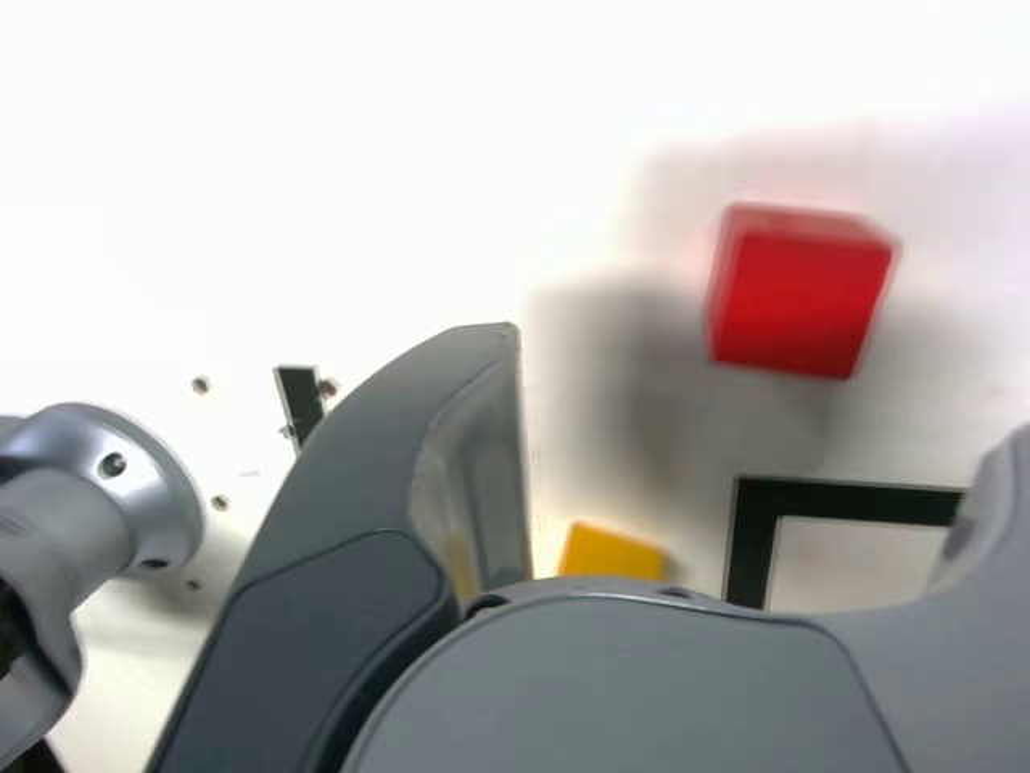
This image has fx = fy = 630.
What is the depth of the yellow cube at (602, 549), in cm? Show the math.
Real size ≈ 4.3 cm
Edges: (563, 548), (664, 553)
Size in the image = √((664 - 563)² + (553 - 548)²) = 101 px
Distance from the camera = focal length · real size / size in the image = 630 · 4.3 / 101 = 26.8 cm
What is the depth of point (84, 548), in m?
0.279
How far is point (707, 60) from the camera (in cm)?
18.5
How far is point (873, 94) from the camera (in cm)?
17.9
